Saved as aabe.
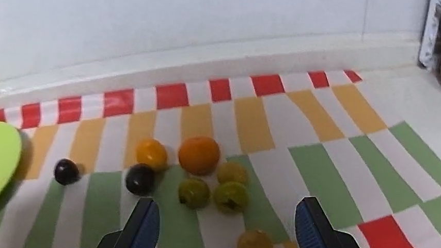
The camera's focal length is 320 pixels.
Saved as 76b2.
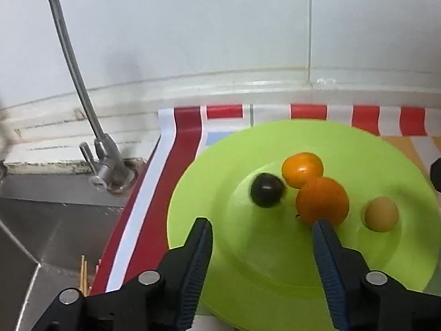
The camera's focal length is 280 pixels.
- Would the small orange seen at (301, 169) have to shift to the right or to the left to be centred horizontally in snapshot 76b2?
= left
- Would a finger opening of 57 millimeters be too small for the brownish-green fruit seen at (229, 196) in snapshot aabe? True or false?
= false
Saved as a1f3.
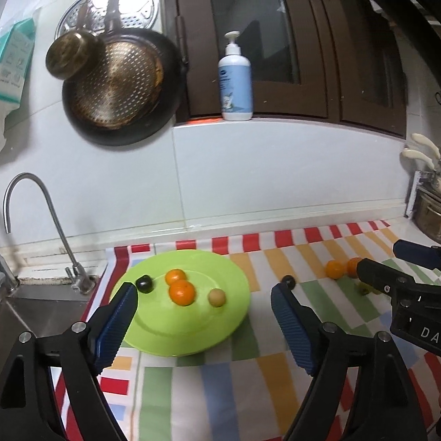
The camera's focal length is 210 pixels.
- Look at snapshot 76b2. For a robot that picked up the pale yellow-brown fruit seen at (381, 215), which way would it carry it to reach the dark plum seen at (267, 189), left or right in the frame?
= left
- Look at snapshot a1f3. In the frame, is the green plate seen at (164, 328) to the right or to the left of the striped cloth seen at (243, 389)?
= left
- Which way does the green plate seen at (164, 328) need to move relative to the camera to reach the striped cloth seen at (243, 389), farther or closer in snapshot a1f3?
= closer
